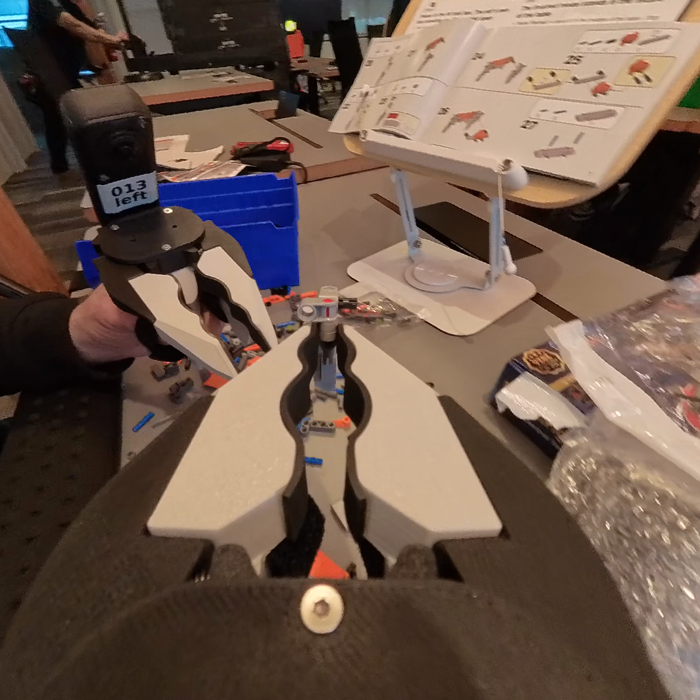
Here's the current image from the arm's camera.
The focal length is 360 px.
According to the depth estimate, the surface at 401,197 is 505 mm from the camera.
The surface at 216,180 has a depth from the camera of 598 mm.
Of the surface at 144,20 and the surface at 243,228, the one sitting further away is the surface at 144,20.
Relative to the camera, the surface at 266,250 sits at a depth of 478 mm.
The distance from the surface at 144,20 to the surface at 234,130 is 5153 mm.
